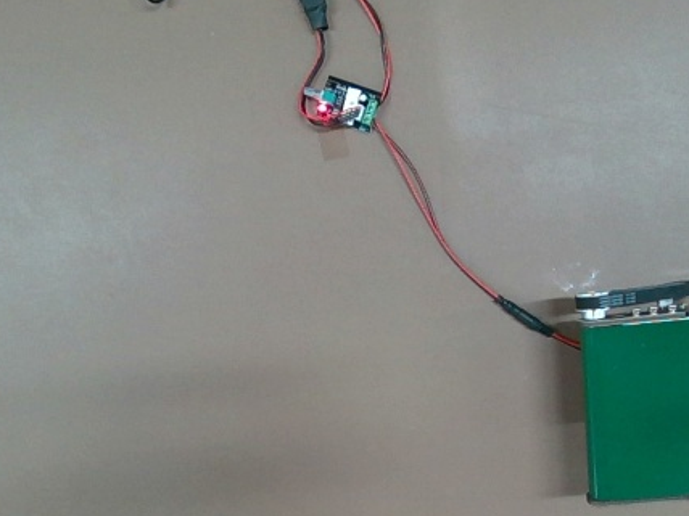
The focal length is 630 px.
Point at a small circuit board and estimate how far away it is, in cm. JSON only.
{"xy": [345, 100], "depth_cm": 53.2}
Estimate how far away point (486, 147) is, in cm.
54.4
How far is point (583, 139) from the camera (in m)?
0.538
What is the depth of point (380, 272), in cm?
56.8
